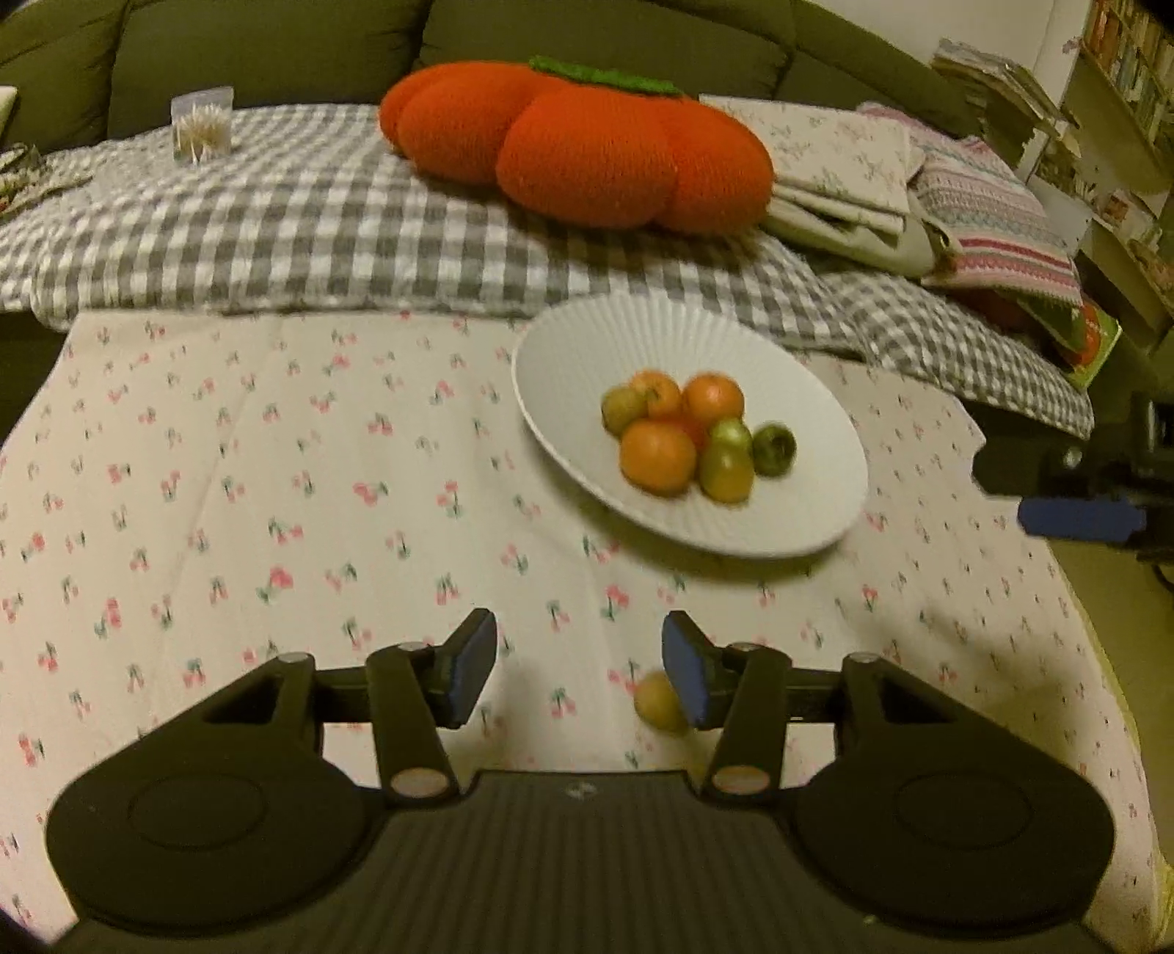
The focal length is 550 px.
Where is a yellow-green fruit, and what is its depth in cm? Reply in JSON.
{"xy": [625, 405], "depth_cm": 29.0}
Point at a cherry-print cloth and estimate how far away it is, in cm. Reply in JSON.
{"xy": [218, 494], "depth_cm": 23.3}
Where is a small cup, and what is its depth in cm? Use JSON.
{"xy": [202, 117], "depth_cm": 35.7}
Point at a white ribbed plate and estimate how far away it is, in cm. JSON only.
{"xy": [585, 346], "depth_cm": 33.2}
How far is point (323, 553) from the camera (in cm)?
22.9
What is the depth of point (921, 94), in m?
0.722
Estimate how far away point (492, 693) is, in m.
0.205
